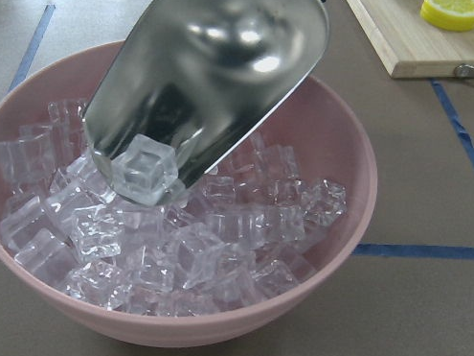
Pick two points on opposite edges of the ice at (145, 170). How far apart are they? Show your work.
Physical size ≈ 2.9 cm
Opposite edges: (123, 151), (167, 189)
Size in pixels = √((167 − 123)² + (189 − 151)²) = 58 px
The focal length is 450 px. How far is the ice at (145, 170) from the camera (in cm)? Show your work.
Depth = focal length × physical size ÷ size in pixels = 450 × 2.9 ÷ 58 = 22.5 cm
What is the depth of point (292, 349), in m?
0.26
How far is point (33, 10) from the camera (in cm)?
49.4
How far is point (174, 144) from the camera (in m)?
0.22
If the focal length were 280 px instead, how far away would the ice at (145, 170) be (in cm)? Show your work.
Depth = focal length × physical size ÷ size in pixels = 280 × 2.9 ÷ 58 = 14.0 cm
